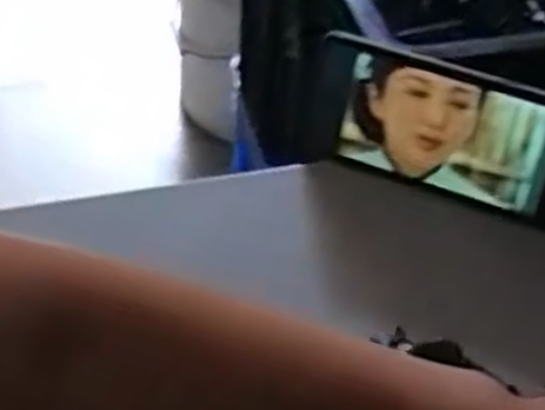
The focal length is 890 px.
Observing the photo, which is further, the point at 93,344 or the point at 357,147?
the point at 357,147

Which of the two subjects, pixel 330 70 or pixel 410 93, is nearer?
pixel 410 93

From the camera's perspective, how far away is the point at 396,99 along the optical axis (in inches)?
20.93

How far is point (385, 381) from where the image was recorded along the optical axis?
0.341m

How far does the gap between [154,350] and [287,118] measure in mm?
559

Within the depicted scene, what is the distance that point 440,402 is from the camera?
0.347m

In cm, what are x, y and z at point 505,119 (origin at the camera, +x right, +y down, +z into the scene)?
(13.4, -4.9, 51.0)

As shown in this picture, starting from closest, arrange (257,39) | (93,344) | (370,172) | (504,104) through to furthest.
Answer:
(93,344) → (504,104) → (370,172) → (257,39)

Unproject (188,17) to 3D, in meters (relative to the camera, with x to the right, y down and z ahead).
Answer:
(-0.123, -0.275, 1.298)

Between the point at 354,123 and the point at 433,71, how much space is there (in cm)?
6.3

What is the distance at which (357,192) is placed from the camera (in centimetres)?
56.5

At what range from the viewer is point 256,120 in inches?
36.50

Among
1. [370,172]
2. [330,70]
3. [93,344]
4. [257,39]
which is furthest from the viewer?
[257,39]

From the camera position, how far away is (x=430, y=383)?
14.00 inches

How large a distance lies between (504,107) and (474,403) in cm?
20.9

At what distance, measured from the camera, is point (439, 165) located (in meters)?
0.541

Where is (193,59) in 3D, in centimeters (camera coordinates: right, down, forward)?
(-12.2, -22.6, 137.8)

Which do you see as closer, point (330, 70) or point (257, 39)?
point (330, 70)

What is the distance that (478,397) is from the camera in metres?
0.364

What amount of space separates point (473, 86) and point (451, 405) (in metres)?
0.223

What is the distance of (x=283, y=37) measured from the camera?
30.88 inches

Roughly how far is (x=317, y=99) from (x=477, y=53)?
247 mm

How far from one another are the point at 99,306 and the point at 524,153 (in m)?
0.297
